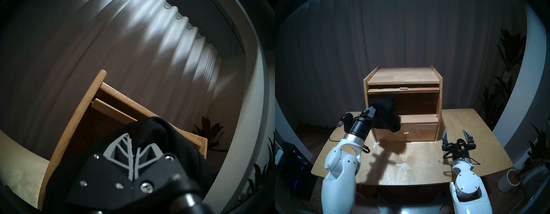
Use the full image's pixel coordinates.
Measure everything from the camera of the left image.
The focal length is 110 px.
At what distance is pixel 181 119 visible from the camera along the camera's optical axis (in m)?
1.38

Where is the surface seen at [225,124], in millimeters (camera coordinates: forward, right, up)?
(1345, 1312, -258)

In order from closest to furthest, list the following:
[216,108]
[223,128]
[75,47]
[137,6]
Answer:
[75,47] → [137,6] → [223,128] → [216,108]

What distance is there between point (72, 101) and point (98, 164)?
39.38 inches

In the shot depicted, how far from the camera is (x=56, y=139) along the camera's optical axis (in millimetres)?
849

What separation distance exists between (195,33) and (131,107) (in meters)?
2.02

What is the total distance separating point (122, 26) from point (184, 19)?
1.12 meters

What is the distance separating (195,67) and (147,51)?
0.82m

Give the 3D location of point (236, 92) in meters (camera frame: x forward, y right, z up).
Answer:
(1.419, 1.634, 0.230)

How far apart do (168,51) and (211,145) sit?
133.8cm

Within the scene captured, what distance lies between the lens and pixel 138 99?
1181mm

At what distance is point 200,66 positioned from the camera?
62.09 inches

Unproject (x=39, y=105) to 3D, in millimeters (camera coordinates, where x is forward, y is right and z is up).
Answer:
(781, -836, 11)

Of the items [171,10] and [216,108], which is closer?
[171,10]

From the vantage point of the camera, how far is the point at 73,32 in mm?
854

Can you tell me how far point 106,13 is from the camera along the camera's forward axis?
0.97 metres

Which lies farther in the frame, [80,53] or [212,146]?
[212,146]

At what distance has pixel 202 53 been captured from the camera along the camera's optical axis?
162.3cm

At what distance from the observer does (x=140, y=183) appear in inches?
2.14

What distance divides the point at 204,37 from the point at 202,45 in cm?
20.6

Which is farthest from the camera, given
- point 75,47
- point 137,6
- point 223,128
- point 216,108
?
point 216,108

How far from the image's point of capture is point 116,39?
1057 millimetres
